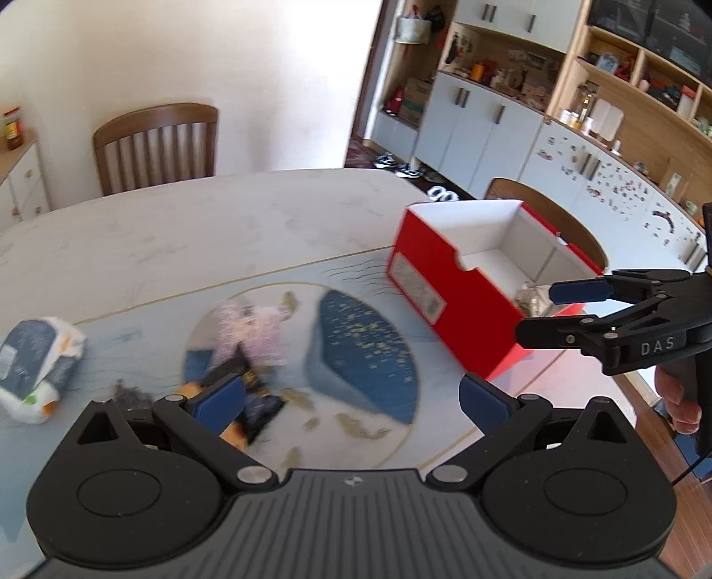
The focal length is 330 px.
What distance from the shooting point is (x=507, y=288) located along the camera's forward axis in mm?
510

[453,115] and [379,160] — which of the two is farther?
[379,160]

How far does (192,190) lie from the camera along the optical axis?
1.743ft

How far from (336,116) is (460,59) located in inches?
67.19

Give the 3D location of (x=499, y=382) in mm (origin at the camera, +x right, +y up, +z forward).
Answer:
(177, -103, 367)

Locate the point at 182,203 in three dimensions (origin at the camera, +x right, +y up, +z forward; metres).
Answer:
(-0.289, 0.159, 0.499)

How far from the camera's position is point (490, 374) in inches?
13.42

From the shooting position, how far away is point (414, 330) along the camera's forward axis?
0.404m

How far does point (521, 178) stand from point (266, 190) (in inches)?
75.01

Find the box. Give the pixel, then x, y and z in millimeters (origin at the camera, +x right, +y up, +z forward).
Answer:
(427, 285), at (91, 14, 399)

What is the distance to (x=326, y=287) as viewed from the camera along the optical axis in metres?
0.426

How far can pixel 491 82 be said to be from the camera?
2.012 m

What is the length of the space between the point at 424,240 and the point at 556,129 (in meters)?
1.894

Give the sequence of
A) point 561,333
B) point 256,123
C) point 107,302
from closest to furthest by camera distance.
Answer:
point 561,333
point 107,302
point 256,123

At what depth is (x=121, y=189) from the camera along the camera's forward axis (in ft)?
2.977

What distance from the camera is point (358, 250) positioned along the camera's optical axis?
0.497 metres

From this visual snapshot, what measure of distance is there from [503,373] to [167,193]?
1.989 feet

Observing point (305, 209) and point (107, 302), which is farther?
point (305, 209)

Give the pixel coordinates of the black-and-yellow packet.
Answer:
(249,401)
